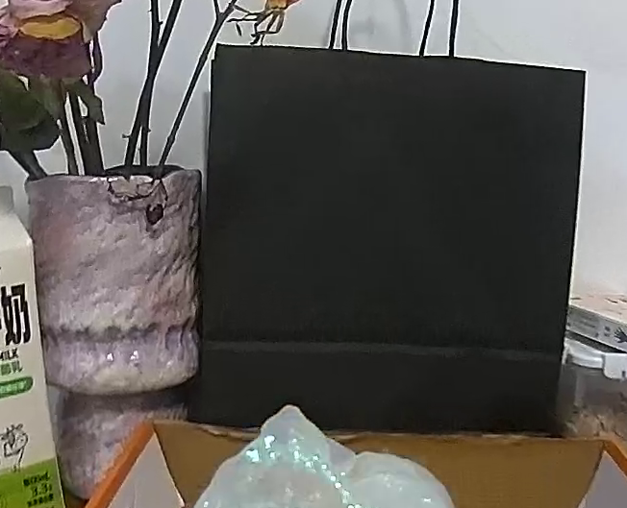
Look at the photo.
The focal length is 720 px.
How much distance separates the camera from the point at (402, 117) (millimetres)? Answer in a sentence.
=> The point at (402, 117) appears at a camera distance of 467 millimetres.
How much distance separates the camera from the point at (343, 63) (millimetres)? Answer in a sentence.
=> The point at (343, 63) appears at a camera distance of 464 millimetres.
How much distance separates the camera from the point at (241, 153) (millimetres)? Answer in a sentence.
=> The point at (241, 153) appears at a camera distance of 466 millimetres.
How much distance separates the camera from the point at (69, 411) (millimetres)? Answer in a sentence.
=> The point at (69, 411) appears at a camera distance of 490 millimetres.
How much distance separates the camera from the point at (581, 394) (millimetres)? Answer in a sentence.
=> The point at (581, 394) appears at a camera distance of 500 millimetres.
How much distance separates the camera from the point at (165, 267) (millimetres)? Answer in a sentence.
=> The point at (165, 267) appears at a camera distance of 469 millimetres.
